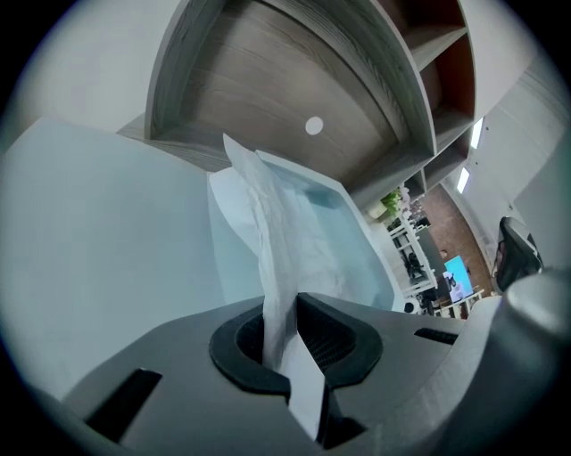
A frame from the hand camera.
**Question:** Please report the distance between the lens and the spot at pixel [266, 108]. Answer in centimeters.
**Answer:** 23.7 cm.

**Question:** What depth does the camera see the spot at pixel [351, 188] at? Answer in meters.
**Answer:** 0.516 m.

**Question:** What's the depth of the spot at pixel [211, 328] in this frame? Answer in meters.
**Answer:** 0.054 m.

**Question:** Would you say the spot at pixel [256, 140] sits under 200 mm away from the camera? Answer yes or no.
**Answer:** No.

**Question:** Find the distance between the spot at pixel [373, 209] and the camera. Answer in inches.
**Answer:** 21.0 in.

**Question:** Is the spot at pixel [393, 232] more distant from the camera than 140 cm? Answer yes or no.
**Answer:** Yes.

